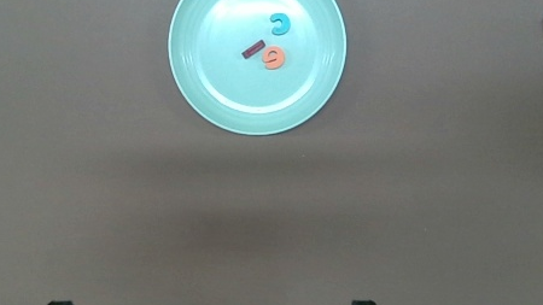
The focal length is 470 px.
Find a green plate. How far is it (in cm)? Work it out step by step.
Position in the image: (246, 98)
Endpoints: (169, 45), (345, 45)
Size in the image = 345 - 169 = 176 px
Real size ≈ 19.6 cm
Distance from the camera = focal length * real size / size in the image = 470 * 19.6 / 176 = 52.3 cm
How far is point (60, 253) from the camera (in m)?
0.60
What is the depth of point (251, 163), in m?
0.57
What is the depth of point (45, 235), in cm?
59.2
